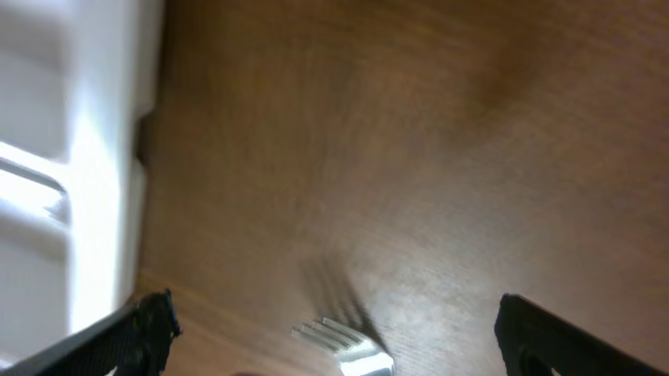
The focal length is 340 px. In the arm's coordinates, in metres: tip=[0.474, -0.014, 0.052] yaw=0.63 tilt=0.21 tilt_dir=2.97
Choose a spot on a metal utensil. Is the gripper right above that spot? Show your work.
Metal utensil: pixel (363, 358)
Where the gripper would land: (351, 230)
Gap right in the picture ≈ 0.007 m
Gap up in the picture ≈ -0.073 m
Picture right, in the arm's axes = (cos(yaw), sin(yaw)) = (cos(0.63), sin(0.63)) = (0.808, 0.589)
Picture up, in the arm's axes = (-sin(yaw), cos(yaw)) = (-0.589, 0.808)
Move = gap right * picture right + gap up * picture up = 0.007 * (0.808, 0.589) + (-0.073) * (-0.589, 0.808) = (0.049, -0.055) m
Target = tip + move = (0.474, -0.014) + (0.049, -0.055) = (0.523, -0.069) m
Length of the move = sqrt(0.049^2 + (-0.055)^2) = 0.074 m
Lined up (within 0.02 m)? 0.074 >= 0.02, so no
